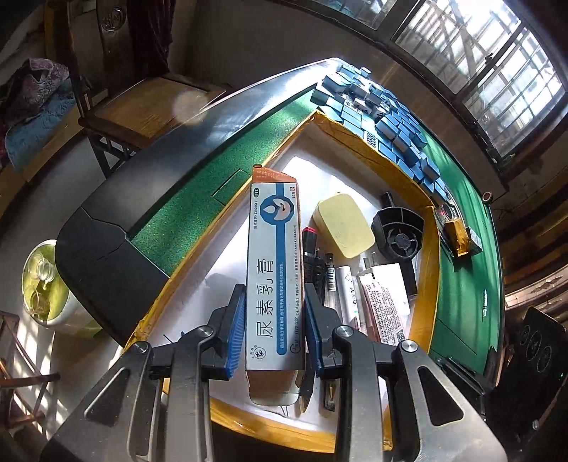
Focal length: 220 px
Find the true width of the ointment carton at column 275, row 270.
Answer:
about 2.8 centimeters
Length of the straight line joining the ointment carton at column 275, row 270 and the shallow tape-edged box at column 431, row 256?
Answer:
about 22.9 centimeters
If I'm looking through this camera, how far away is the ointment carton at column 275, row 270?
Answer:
about 11.2 centimeters
